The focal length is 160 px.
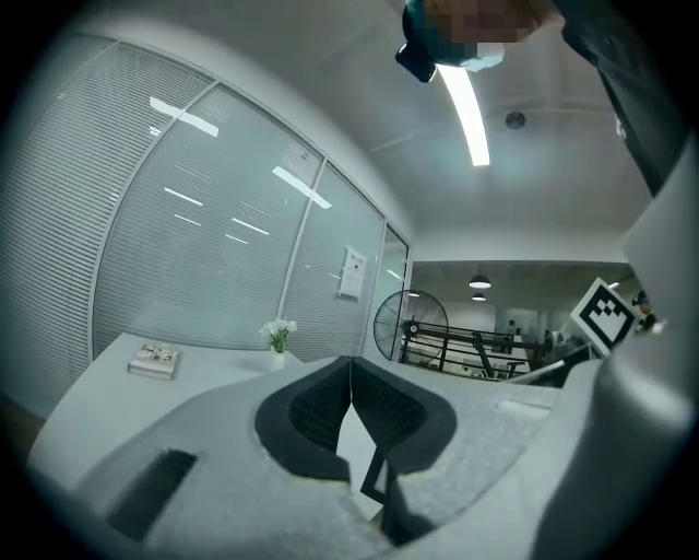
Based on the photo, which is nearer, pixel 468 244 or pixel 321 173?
pixel 321 173

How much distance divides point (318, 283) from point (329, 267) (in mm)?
178

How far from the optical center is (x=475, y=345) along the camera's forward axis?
1663 mm

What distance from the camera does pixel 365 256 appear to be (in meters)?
1.791

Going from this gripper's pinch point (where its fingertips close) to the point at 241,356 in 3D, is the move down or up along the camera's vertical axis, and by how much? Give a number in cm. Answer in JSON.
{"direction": "down", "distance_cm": 39.0}

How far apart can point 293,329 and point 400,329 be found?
123.5 cm

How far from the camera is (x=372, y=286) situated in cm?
192.7

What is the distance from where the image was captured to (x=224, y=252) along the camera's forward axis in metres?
0.790

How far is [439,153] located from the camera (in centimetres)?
173.1

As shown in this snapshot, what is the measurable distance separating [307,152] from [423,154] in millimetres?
1631

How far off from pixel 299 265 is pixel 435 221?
8.942ft

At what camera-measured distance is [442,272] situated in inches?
220.47

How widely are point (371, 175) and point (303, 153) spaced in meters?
1.010

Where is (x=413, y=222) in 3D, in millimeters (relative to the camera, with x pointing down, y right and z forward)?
(-1039, 1187, 2900)

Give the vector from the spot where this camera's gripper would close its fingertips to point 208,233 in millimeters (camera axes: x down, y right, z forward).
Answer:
(-293, -775, 603)

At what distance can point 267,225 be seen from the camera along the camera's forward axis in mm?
975

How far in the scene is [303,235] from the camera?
1.196 meters

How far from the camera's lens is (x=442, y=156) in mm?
1758

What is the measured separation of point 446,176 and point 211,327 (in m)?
3.145

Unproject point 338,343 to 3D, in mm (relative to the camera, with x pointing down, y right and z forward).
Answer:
(636, -116, 1514)

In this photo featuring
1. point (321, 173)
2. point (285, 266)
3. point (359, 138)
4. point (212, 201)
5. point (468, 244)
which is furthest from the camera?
point (468, 244)

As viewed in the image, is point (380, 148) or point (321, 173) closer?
point (321, 173)

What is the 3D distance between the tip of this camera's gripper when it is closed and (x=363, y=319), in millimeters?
1754

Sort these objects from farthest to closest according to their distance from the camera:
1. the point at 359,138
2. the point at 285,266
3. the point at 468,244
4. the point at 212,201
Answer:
the point at 468,244 > the point at 359,138 > the point at 285,266 > the point at 212,201

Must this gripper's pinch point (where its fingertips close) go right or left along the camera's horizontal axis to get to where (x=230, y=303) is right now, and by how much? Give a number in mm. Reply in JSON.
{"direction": "left", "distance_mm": 696}

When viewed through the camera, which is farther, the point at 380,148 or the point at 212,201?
the point at 380,148

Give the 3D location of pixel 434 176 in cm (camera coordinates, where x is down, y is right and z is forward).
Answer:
(-154.4, 128.0, 212.6)
